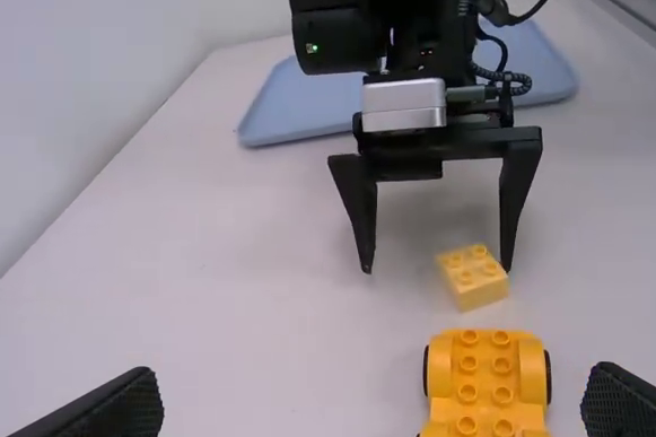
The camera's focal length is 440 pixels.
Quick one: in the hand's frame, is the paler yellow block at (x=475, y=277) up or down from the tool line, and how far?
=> The up/down offset of the paler yellow block at (x=475, y=277) from the tool axis, in the tool frame, is 7.2 cm down.
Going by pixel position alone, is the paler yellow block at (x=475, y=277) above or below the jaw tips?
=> In the picture, the paler yellow block at (x=475, y=277) is above the jaw tips.
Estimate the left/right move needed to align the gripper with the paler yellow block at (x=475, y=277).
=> For the paler yellow block at (x=475, y=277): 6.4 cm right.
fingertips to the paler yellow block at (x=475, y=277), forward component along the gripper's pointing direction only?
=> Approx. 15.9 cm.
